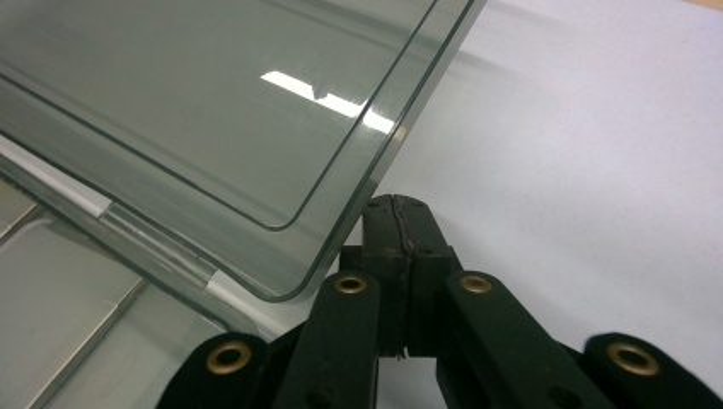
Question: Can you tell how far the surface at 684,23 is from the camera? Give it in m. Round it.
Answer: From where the picture was taken, the surface at 684,23 is about 0.15 m away.

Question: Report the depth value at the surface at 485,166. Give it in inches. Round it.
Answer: The camera is separated from the surface at 485,166 by 5 in.

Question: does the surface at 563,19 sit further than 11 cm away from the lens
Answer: Yes

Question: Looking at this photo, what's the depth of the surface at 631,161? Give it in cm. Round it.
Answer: The distance between the lens and the surface at 631,161 is 13 cm.

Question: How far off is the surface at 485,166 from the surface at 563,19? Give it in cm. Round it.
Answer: distance from the surface at 563,19 to the surface at 485,166 is roughly 8 cm

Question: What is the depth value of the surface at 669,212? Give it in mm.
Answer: In camera coordinates, the surface at 669,212 has a depth of 118 mm.

